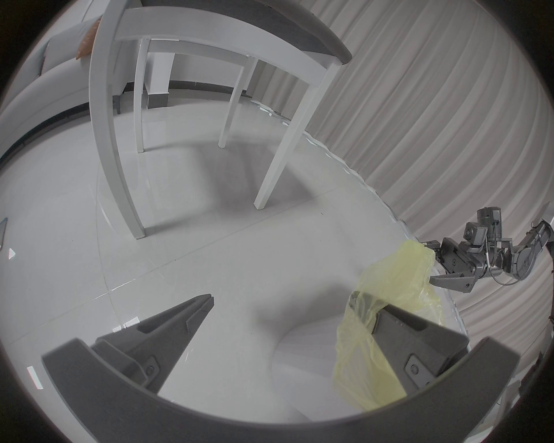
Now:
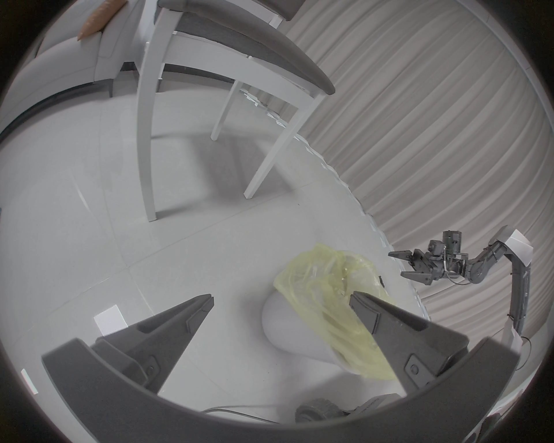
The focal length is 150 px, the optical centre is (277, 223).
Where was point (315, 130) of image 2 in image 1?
[333, 133]
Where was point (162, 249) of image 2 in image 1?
[149, 272]
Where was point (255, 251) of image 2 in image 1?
[267, 276]
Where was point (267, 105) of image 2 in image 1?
[280, 113]
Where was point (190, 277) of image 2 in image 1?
hidden
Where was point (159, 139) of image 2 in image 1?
[160, 149]
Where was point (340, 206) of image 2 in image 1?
[369, 214]
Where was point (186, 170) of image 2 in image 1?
[187, 179]
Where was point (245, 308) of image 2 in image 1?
[251, 351]
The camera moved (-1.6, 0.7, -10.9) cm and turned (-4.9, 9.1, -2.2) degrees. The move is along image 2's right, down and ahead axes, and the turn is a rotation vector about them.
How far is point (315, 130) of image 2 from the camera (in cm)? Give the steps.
In image 1: (333, 133)
Lens distortion: too large to triangulate
Depth by eye ≈ 128.0 cm
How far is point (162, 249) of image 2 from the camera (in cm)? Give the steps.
In image 1: (149, 272)
Lens distortion: too large to triangulate
Depth by eye ≈ 30.6 cm
